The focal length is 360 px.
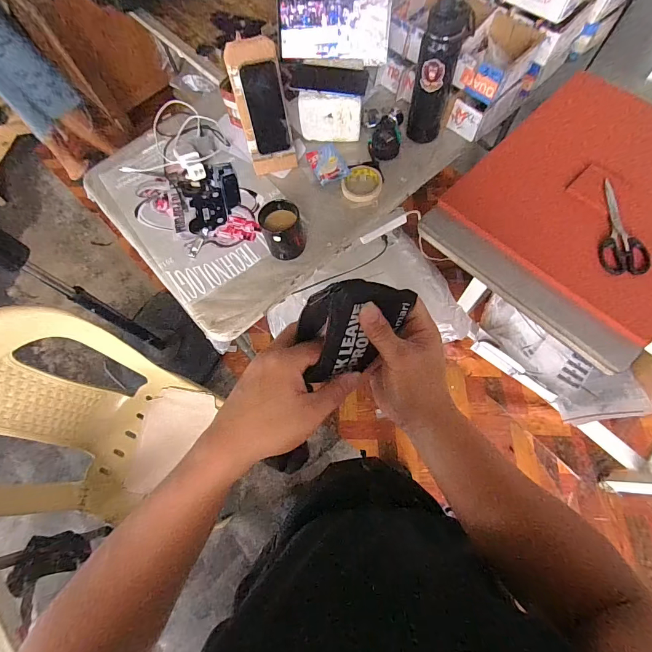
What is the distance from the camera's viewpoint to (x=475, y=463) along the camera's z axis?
12.82 inches

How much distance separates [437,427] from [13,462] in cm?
179.6

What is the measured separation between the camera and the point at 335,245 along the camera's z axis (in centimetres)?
80.7

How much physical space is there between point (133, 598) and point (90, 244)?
2.067m

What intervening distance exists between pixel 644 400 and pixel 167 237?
1.379 metres

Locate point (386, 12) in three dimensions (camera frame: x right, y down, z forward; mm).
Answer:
(139, -719, 820)

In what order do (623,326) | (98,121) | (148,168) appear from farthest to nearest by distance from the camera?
1. (98,121)
2. (148,168)
3. (623,326)

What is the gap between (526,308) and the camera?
0.608 m

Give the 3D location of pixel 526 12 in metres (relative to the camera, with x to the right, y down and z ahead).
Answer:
(0.451, -0.705, 0.804)

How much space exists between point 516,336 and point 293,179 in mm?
910

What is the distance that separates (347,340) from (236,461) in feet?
0.449

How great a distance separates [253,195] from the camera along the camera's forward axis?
87.6 centimetres

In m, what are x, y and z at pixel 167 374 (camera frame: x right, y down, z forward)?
(-0.459, 0.142, 1.034)

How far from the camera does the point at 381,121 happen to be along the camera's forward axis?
91.4 cm

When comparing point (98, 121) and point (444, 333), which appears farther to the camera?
point (98, 121)

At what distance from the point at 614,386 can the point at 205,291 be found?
47.37 inches

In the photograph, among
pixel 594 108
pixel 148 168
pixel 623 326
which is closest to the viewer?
pixel 623 326

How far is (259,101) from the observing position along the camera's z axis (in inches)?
30.41

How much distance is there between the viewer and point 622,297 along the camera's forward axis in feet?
1.948

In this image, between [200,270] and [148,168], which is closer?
[200,270]

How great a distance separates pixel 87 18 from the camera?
5.543ft

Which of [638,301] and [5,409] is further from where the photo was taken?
[5,409]

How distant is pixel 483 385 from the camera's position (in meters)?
1.447
